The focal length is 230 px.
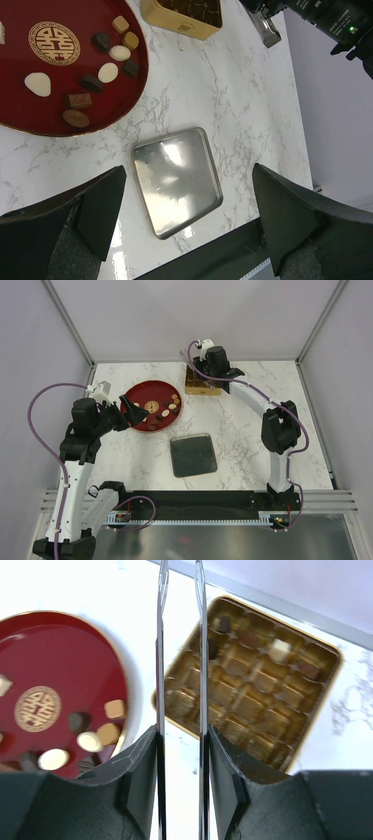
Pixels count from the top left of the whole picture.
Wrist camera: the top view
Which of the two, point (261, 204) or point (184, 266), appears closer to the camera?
point (261, 204)

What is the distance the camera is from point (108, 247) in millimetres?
120

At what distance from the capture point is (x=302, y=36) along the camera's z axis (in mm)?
844

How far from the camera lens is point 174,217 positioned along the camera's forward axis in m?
0.452

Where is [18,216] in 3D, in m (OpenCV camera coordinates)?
(-0.054, 0.024, 0.070)

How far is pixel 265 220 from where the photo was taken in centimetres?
12.2

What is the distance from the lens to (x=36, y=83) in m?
0.317

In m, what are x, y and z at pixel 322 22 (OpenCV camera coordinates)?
(0.179, -0.158, 0.302)

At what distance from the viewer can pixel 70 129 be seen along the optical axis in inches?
13.66

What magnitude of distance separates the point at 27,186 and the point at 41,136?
7.2 cm

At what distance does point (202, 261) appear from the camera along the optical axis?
478mm

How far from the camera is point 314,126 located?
2.771ft

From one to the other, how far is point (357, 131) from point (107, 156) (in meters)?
0.780

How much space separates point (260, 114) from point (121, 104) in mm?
424

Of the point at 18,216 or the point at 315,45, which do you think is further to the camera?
the point at 315,45

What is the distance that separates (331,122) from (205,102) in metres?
0.532

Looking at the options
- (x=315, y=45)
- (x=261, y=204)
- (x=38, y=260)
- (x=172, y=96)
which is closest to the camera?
(x=38, y=260)
